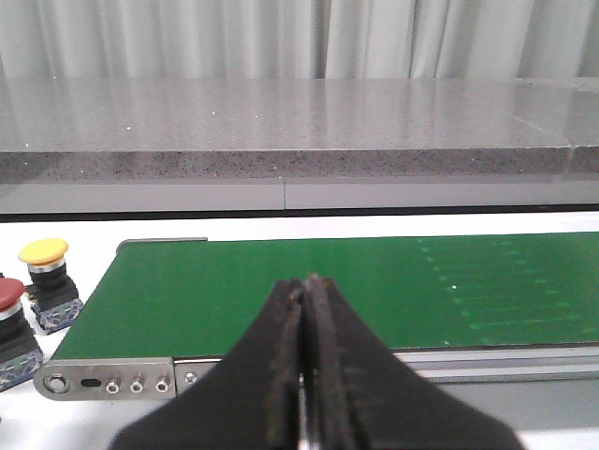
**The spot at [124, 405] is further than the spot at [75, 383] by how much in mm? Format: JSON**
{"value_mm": 58}

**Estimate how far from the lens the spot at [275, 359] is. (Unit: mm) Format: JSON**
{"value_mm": 78}

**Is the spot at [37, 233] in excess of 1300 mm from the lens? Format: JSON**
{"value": false}

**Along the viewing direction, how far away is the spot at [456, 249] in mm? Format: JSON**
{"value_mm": 403}

